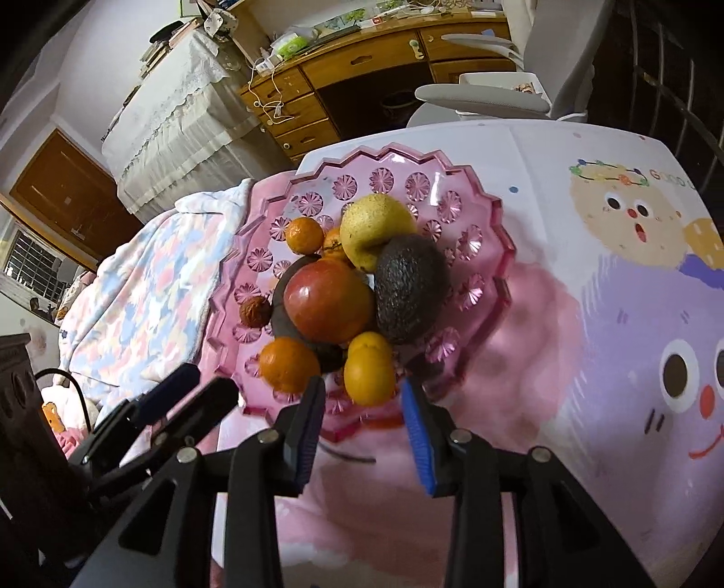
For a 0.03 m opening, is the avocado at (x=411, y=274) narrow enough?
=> no
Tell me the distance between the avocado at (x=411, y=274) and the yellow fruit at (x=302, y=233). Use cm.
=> 13.3 cm
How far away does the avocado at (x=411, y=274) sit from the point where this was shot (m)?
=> 0.178 m
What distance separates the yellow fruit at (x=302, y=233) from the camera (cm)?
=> 26.0 cm
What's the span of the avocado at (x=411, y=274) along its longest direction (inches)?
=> 2.9 in
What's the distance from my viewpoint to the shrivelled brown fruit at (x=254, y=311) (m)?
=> 0.239 m
